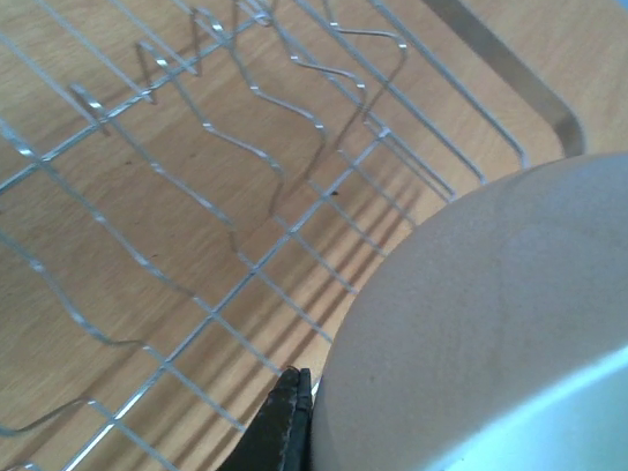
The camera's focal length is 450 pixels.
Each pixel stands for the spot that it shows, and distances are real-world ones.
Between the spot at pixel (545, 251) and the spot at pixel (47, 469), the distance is 23 cm.
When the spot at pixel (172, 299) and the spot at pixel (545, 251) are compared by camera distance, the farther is the spot at pixel (172, 299).
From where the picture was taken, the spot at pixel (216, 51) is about 30 cm away.
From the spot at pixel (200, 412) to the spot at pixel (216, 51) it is 22 cm.
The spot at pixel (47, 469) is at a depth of 20 cm.
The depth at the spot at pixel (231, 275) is 26 cm.
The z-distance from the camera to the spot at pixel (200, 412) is 23 cm.
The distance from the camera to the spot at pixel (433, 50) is 37 cm.
